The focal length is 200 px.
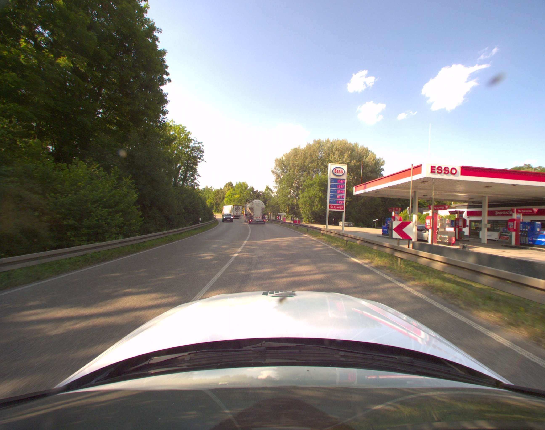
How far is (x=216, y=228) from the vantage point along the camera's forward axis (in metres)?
23.0

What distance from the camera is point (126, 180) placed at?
10.7 m

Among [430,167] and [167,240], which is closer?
[167,240]

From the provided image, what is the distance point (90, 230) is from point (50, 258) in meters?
3.14

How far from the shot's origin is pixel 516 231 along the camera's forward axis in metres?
16.8

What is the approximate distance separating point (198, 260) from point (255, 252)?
7.53ft

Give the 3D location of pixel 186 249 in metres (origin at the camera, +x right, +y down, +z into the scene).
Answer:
(-4.03, 1.60, 9.12)

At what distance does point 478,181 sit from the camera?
13684 mm

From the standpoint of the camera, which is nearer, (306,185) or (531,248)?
(531,248)

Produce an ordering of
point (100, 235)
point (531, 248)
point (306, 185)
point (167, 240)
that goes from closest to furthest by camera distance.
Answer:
1. point (100, 235)
2. point (167, 240)
3. point (531, 248)
4. point (306, 185)

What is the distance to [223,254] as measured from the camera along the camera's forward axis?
789cm

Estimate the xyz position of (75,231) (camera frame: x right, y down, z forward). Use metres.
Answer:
(-8.25, 0.70, 8.38)

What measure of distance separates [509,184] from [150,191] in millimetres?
25565

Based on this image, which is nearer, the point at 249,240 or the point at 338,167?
the point at 249,240

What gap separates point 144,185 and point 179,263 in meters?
10.2

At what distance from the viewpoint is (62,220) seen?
783 centimetres

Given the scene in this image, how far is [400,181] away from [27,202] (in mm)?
20188

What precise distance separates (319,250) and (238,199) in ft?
231

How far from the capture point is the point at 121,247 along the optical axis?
8.11m

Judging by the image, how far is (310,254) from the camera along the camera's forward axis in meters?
7.74

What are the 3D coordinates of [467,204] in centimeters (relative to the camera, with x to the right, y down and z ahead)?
(2380, -117, 2536)

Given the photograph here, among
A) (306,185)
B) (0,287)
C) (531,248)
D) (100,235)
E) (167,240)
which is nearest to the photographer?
(0,287)

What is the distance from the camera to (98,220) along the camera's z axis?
31.1 feet
